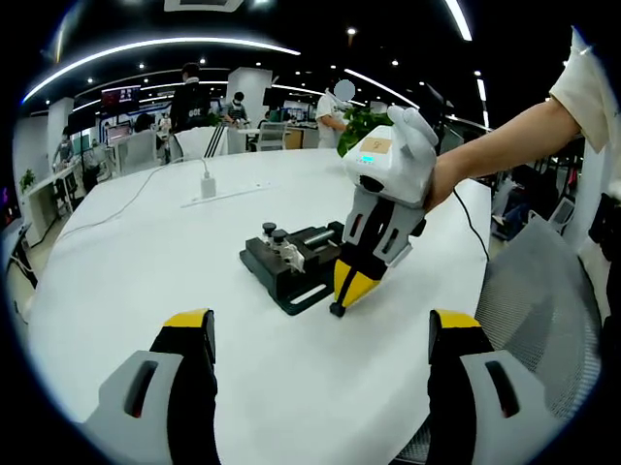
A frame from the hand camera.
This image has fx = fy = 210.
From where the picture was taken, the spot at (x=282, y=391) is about 13.2cm away.
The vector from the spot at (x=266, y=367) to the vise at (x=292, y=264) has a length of 12.2cm.
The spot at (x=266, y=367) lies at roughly 15.2cm from the camera.
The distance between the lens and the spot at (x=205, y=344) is 7.1cm.
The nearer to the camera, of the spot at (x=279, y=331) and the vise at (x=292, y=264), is the spot at (x=279, y=331).
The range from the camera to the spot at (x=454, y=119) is 417.0cm.
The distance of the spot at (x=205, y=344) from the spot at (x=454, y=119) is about 635.5cm.
